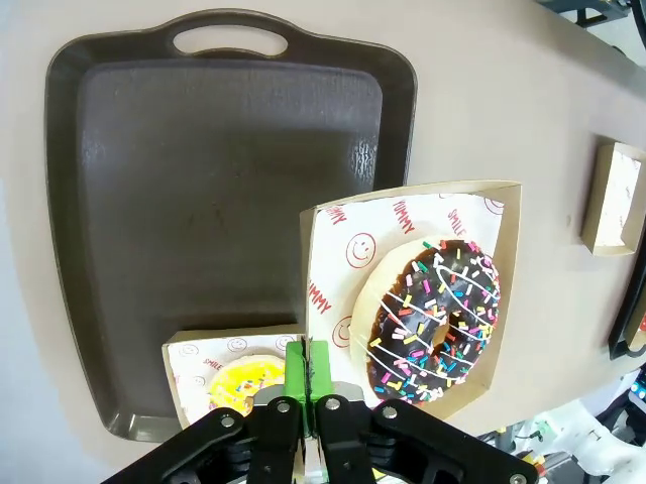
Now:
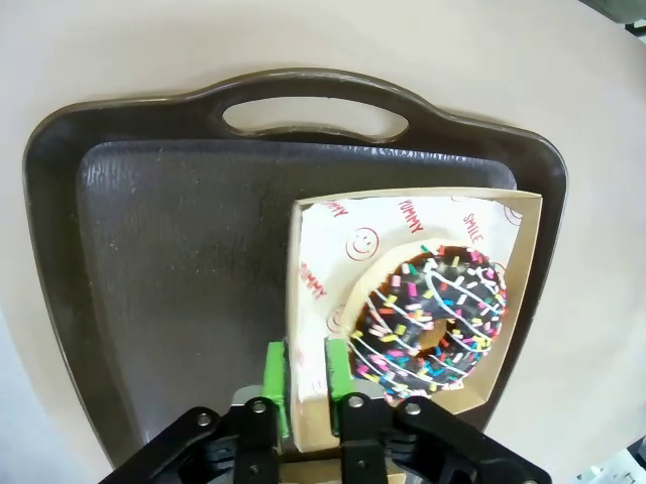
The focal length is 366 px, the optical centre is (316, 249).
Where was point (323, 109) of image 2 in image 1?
[236, 38]
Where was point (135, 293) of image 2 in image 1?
[108, 167]
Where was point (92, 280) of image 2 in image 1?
[78, 159]
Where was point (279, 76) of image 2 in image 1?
[204, 13]
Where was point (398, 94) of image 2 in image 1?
[276, 20]
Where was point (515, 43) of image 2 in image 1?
out of view
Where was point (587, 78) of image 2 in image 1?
[447, 13]
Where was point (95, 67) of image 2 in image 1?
[96, 18]
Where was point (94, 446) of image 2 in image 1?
[61, 324]
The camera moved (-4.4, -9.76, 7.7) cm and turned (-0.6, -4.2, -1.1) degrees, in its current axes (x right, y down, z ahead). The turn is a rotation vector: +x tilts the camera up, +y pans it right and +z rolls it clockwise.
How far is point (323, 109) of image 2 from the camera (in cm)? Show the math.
Same point in image 1: (236, 38)
Lens distortion: too large to triangulate
Estimated depth ≈ 17.0 cm
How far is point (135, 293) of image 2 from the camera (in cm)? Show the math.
Same point in image 1: (108, 167)
Lens distortion: too large to triangulate
Estimated depth ≈ 19.1 cm
